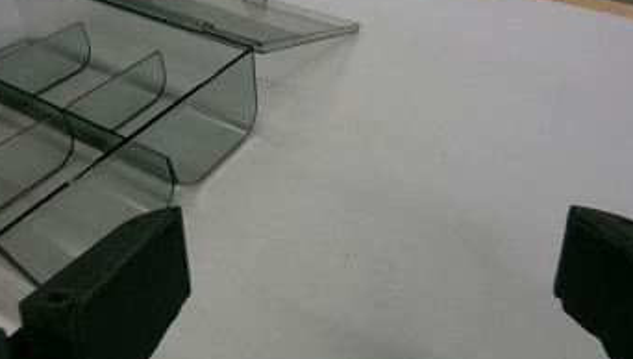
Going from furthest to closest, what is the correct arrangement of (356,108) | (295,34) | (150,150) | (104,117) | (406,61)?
(295,34) > (406,61) > (356,108) > (104,117) > (150,150)

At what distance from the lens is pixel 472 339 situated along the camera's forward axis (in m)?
0.14

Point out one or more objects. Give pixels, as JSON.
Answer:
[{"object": "box", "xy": [111, 130]}]

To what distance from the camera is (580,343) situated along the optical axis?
13.4 cm

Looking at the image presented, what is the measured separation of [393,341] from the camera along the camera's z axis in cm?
13.5

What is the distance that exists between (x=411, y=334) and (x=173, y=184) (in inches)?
4.41

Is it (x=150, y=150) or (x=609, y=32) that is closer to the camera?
(x=150, y=150)

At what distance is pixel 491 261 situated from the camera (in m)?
0.16

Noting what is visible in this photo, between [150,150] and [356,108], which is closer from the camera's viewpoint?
[150,150]

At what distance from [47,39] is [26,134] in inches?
2.23

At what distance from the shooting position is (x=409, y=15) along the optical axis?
12.14 inches

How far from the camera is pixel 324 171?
0.630 feet

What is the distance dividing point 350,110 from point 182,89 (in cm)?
9.4

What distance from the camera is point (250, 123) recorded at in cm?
20.7

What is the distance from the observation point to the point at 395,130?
0.21 meters

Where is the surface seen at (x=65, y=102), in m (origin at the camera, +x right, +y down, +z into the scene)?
(-0.137, -0.042, 0.227)

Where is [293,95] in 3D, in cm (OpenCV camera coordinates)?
(-1.3, -4.8, 23.3)

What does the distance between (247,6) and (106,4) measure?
120 mm
